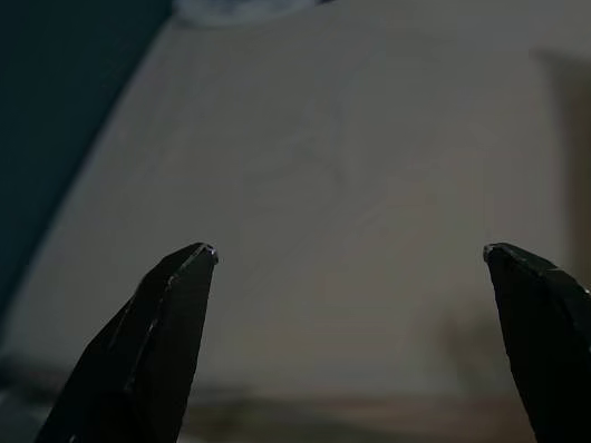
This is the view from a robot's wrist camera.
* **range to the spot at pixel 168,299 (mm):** 83
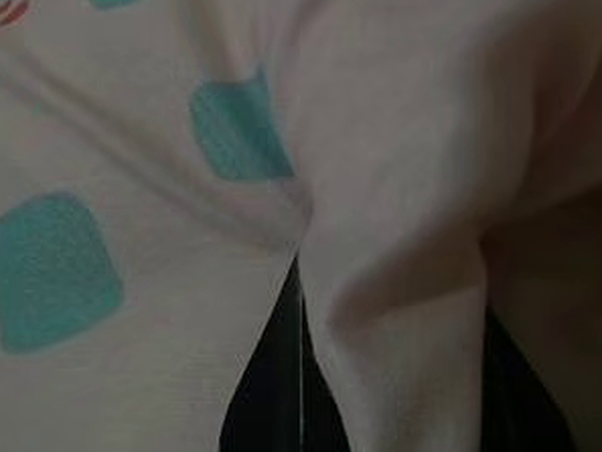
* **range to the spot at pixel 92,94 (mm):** 137
